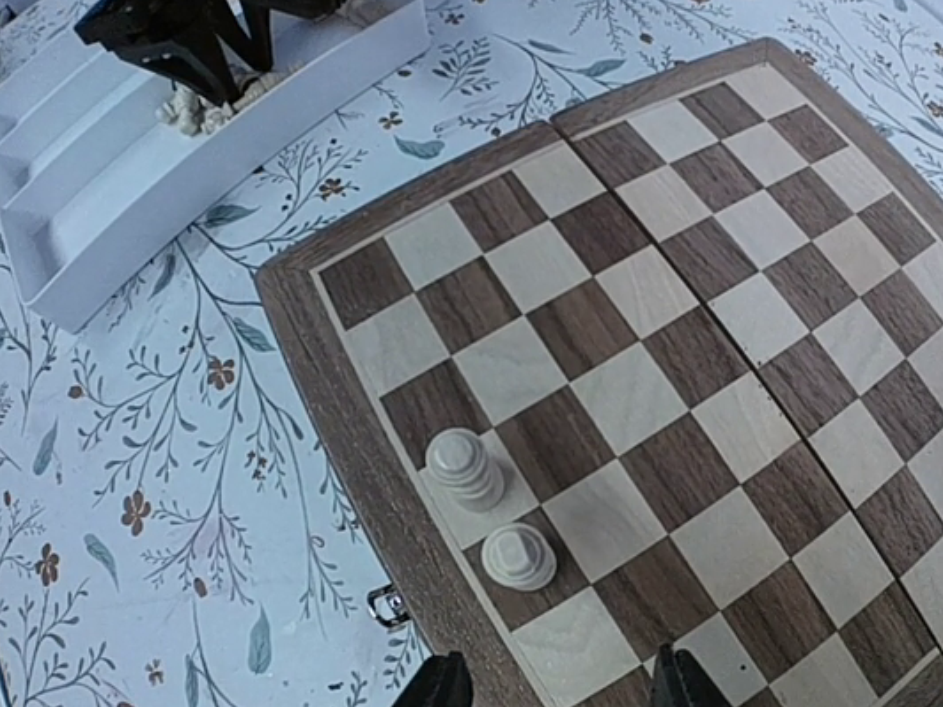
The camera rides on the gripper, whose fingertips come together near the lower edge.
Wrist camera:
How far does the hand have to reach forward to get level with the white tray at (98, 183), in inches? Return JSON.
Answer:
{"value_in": 9.6}
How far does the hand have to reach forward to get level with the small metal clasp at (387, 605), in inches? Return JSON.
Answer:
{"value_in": 3.3}
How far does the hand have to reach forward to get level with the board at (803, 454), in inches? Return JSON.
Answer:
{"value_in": 4.0}
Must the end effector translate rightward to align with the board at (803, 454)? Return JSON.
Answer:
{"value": true}
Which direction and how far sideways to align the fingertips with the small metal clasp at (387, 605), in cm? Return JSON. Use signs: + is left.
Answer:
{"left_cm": 5.8}
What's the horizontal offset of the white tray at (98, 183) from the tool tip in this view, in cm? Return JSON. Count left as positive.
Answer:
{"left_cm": 27.2}
